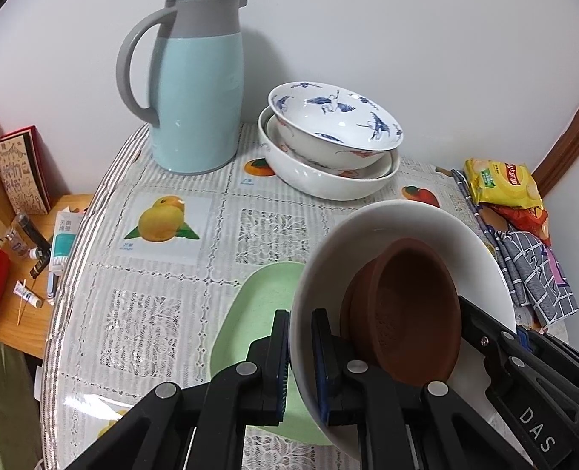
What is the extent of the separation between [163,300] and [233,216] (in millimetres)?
121

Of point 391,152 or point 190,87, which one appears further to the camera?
point 391,152

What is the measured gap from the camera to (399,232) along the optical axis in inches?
4.88

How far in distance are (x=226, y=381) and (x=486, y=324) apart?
12.1 cm

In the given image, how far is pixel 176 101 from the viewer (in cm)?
23.8

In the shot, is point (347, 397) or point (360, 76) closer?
point (347, 397)

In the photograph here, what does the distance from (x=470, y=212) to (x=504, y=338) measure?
0.427 meters

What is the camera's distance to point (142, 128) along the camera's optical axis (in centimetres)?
36.5

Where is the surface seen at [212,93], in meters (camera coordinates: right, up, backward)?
(-0.085, 0.156, -0.249)

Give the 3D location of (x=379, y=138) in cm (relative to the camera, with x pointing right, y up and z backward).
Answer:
(12.6, 13.9, -33.7)

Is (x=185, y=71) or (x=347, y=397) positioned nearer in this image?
(x=347, y=397)

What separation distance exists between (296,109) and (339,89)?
0.078 metres

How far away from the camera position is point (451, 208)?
0.405 m

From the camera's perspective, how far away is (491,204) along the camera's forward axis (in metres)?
0.420

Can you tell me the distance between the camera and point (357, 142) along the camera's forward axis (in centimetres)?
36.6

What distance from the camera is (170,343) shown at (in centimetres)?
19.9

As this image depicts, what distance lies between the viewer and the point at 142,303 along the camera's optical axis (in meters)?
0.212
